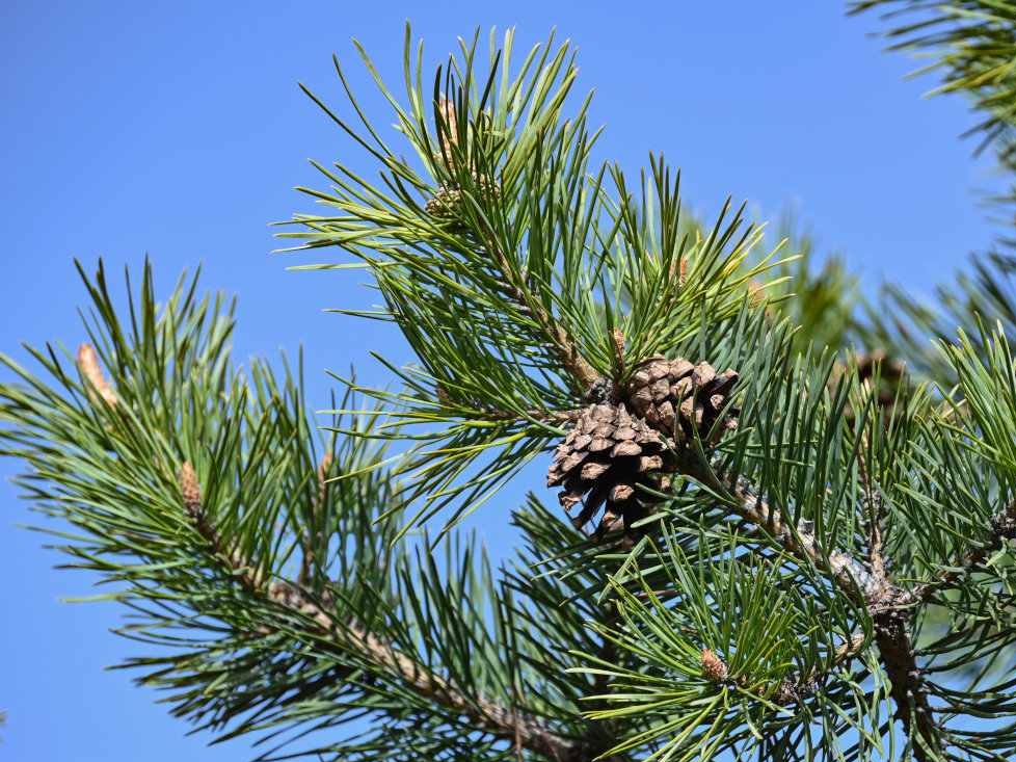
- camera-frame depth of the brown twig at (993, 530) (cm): 50.9
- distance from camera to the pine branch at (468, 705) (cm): 61.9
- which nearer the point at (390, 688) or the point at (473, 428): point at (473, 428)
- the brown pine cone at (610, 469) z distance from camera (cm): 49.7
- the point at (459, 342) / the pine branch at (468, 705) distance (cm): 17.3
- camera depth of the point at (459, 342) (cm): 51.1
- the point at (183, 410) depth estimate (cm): 62.3
